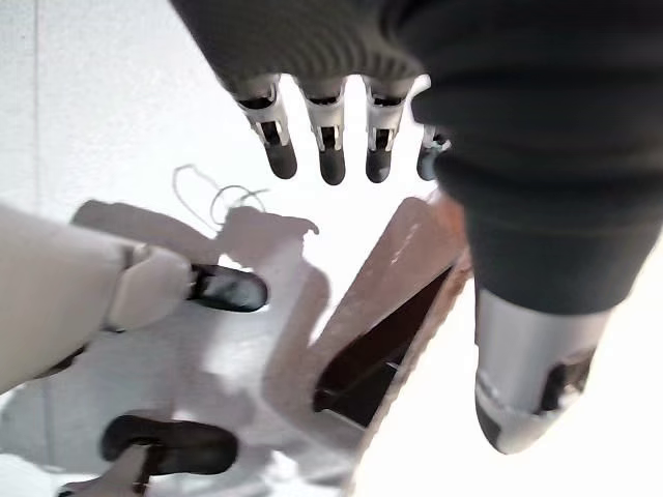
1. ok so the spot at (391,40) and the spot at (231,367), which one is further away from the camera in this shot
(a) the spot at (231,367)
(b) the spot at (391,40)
(a)
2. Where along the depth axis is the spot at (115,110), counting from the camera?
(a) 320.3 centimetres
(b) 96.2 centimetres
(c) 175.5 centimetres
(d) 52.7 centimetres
(d)
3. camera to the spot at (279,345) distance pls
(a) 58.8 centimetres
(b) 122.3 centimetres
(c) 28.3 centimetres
(a)
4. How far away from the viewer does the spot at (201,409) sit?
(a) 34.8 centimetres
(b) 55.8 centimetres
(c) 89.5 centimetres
(b)
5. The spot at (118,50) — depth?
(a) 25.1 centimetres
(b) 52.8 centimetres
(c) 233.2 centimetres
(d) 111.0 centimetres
(b)
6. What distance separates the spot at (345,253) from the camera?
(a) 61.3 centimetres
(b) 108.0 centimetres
(a)
